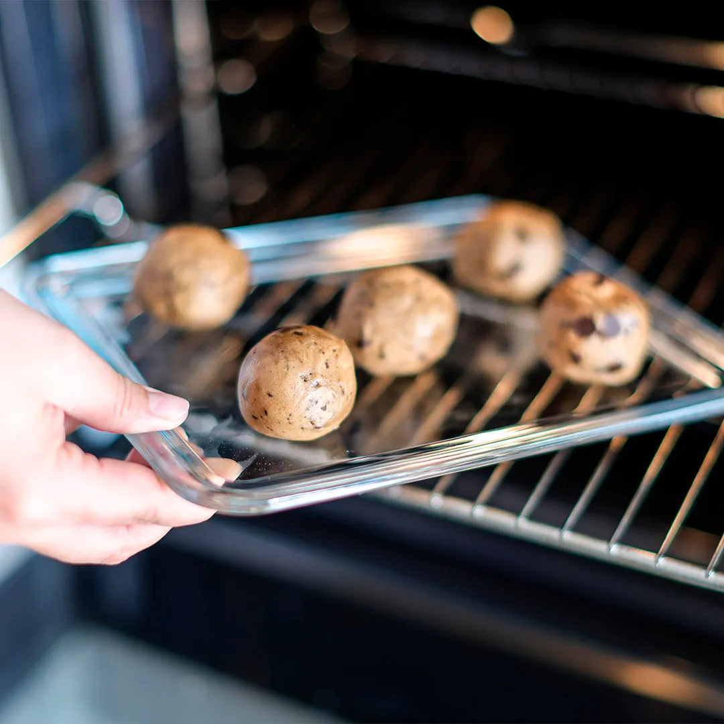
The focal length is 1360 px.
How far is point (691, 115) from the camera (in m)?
0.63
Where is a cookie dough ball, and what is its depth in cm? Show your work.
Pixel: (397, 320)
Edge pixels: (335, 326), (457, 316)
Size in the image = sqrt((457 - 335)**2 + (326 - 316)**2) = 122 px
Actual size ~ 4.7 cm
Distance from the camera = focal length * actual size / size in the image = 1360 * 4.7 / 122 = 52.4 cm
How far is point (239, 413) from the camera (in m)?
0.49
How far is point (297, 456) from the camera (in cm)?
47.6
